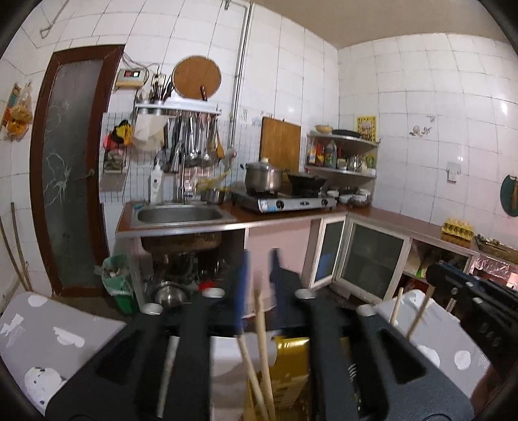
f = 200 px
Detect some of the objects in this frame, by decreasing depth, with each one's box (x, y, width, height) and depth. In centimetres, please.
1. wooden cutting board: [260, 117, 41, 56], 167.5 cm
2. black wok: [288, 173, 38, 19], 144.3 cm
3. silver cooking pot: [200, 188, 26, 16], 135.0 cm
4. silver cooking pot: [241, 158, 43, 34], 121.8 cm
5. white soap bottle: [149, 164, 15, 41], 116.0 cm
6. round wooden board: [173, 56, 48, 43], 114.0 cm
7. gas stove: [231, 191, 106, 22], 112.5 cm
8. stainless steel sink: [131, 204, 104, 24], 99.3 cm
9. green trash bin: [101, 255, 37, 60], 83.6 cm

